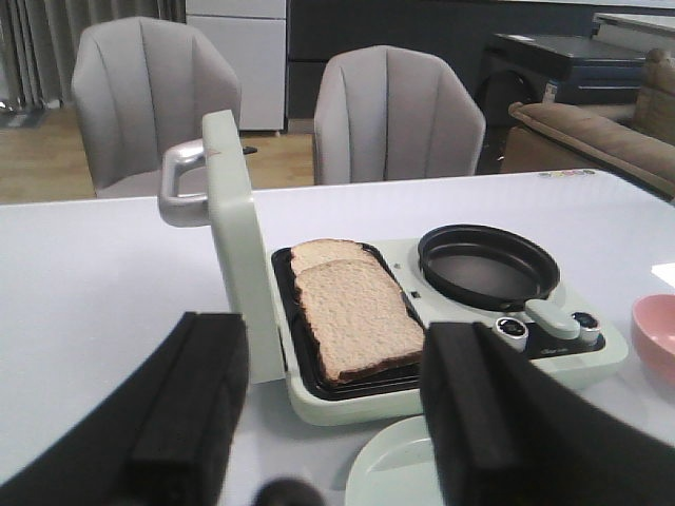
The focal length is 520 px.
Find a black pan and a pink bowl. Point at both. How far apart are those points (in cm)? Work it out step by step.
Black pan: at (486, 268), depth ≈ 64.2 cm
Pink bowl: at (655, 310), depth ≈ 60.5 cm
Gap across the image ≈ 19.0 cm
Depth gap = 64.2 − 60.5 = 3.7 cm
Straight-line distance = √(gap across the image² + depth gap²) = √(19.0² + 3.7²) = 19.4 cm
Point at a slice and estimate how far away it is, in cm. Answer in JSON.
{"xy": [364, 331], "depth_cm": 48.1}
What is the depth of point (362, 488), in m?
0.422
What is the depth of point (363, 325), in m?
0.487
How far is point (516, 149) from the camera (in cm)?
192.3
